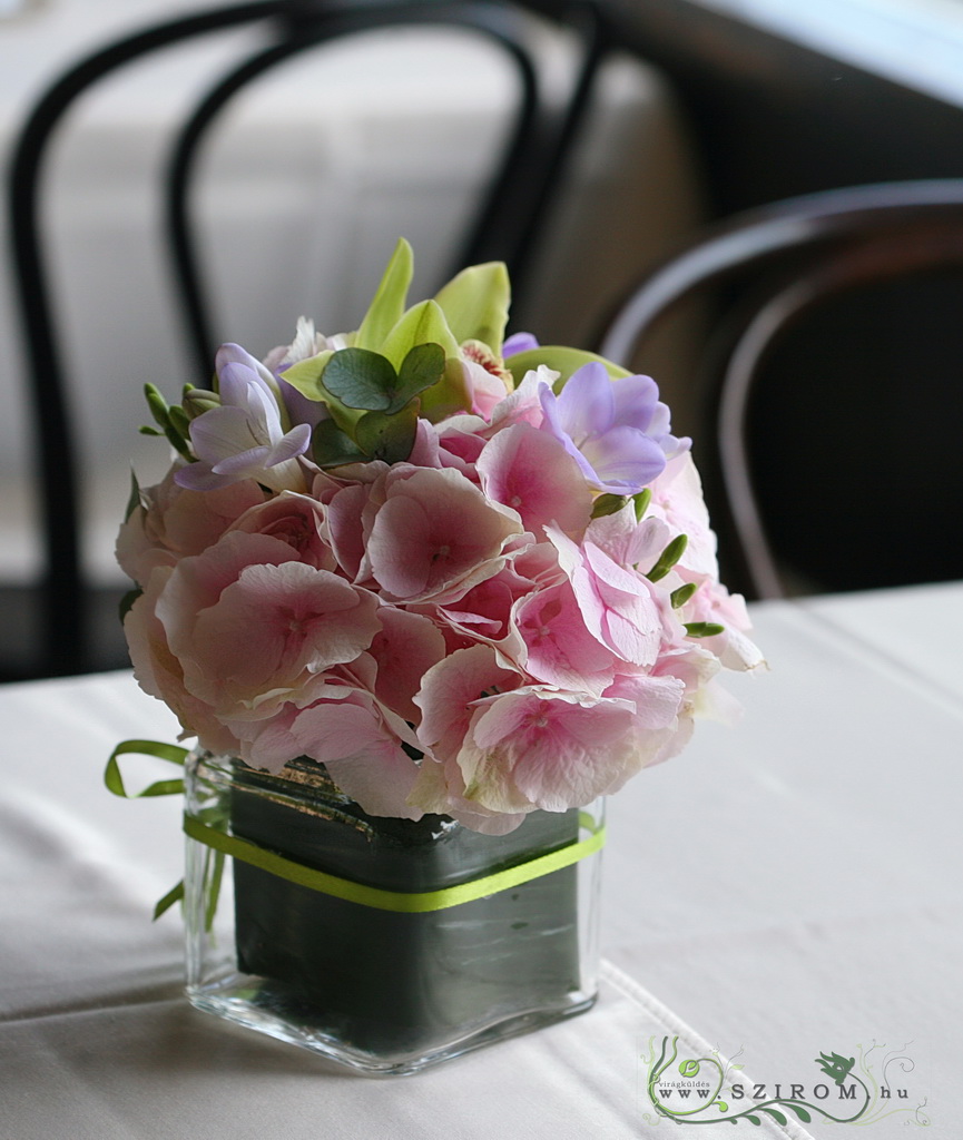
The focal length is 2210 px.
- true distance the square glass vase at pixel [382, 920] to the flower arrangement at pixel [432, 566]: 99 mm.
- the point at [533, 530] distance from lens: 535 mm.
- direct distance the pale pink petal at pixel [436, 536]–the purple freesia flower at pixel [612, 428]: 54 mm.
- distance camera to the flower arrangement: 523 mm.
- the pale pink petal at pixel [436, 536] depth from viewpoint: 524 mm.
